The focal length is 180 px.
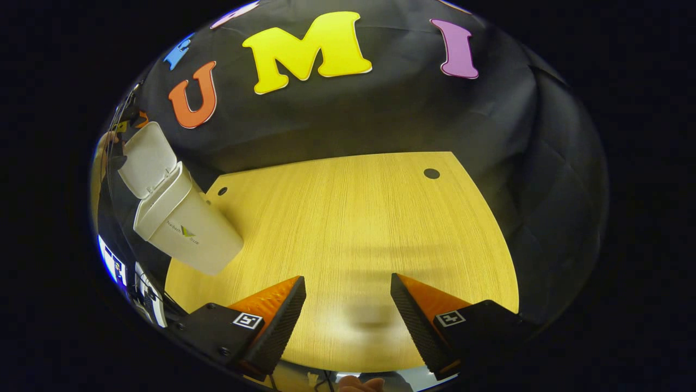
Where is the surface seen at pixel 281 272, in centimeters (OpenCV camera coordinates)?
(-16.3, 19.1, 36.9)

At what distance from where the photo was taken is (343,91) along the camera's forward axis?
42.4 cm

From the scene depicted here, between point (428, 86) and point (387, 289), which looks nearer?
point (387, 289)

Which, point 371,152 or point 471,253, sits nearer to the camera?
point 471,253

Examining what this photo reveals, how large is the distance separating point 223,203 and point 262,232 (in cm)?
31.7

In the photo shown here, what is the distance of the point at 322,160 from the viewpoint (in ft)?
2.234

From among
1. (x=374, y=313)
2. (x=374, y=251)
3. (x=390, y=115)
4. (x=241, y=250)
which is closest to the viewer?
(x=374, y=313)

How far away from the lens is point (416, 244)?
14.93 inches

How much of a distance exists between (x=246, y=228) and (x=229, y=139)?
409 mm

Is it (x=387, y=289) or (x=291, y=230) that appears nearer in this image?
(x=387, y=289)

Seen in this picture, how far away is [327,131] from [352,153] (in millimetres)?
145

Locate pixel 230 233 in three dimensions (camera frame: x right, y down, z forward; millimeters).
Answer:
(-322, 95, 388)

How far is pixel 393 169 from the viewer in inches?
23.15

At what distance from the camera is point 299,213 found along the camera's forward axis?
499mm

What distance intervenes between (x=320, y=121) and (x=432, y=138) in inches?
16.16

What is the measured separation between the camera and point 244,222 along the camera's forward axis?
0.502 meters

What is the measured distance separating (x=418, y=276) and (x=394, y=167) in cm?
41.9

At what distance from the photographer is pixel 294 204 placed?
525 millimetres

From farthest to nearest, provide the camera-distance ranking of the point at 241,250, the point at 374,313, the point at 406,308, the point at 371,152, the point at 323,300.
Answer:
the point at 371,152 > the point at 241,250 > the point at 323,300 > the point at 374,313 > the point at 406,308

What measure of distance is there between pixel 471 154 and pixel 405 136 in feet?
1.054

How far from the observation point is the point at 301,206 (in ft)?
1.695

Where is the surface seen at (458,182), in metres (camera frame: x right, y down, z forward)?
(0.364, -0.077, 0.503)

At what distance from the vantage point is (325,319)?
27.9cm
